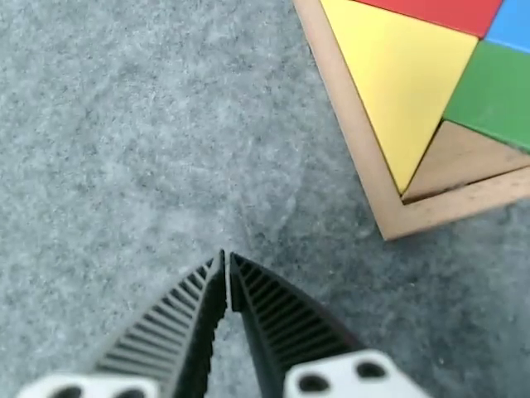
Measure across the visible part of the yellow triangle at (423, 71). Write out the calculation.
Physical span ≈ 4.5 cm
Opposite edges: (360, 97), (472, 51)
Apparent span = √((472 − 360)² + (97 − 51)²) = 121 px
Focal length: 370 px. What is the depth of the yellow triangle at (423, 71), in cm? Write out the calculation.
Distance from the camera = focal length × physical span / apparent span = 370 × 4.5 / 121 = 13.8 cm
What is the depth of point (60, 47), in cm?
20.1
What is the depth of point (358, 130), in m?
0.147
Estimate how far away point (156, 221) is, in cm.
16.5
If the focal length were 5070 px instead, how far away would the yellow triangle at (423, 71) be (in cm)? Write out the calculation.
Distance from the camera = focal length × physical span / apparent span = 5070 × 4.5 / 121 = 188.6 cm
